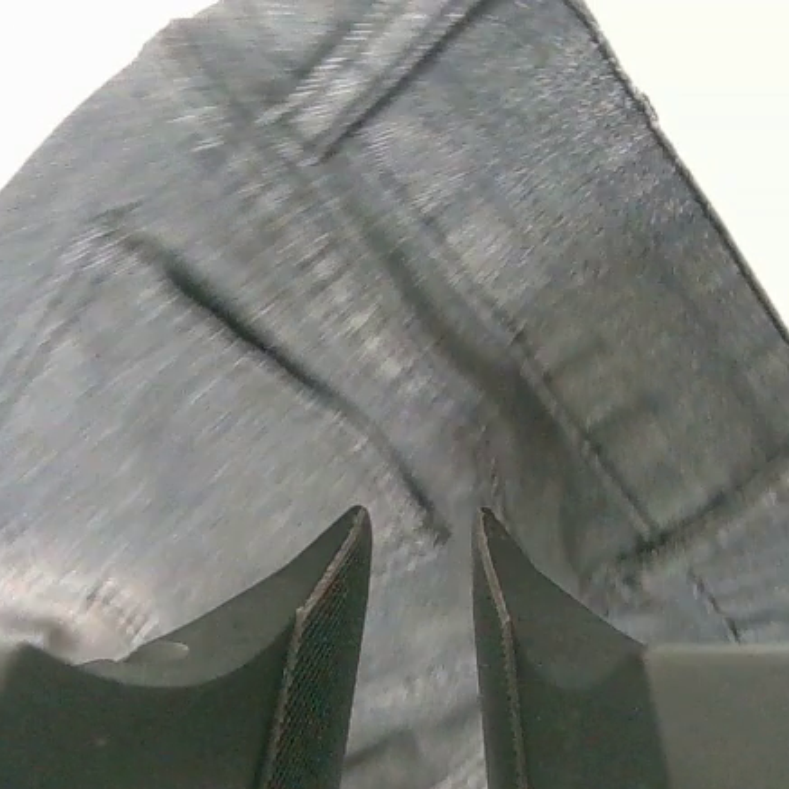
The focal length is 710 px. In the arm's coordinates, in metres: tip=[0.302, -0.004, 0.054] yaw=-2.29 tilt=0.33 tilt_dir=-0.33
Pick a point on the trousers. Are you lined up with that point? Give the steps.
Trousers: pixel (389, 257)
Spot straight below the gripper: (446, 418)
Offset right in the picture ≈ -0.013 m
Offset up in the picture ≈ 0.043 m
Picture right, in the arm's axes = (cos(yaw), sin(yaw)) = (cos(-2.29), sin(-2.29)) = (-0.659, -0.752)
Picture up, in the arm's axes = (-sin(yaw), cos(yaw)) = (0.752, -0.659)
Move = offset right × picture right + offset up × picture up = -0.013 × (-0.659, -0.752) + 0.043 × (0.752, -0.659) = (0.041, -0.019) m
New position = tip + move = (0.302, -0.004) + (0.041, -0.019) = (0.343, -0.023) m
Length of the move = √(0.041² + (-0.019)²) = 0.045 m
Lined up (within 0.02 m)? 0.045 ≥ 0.02, so no
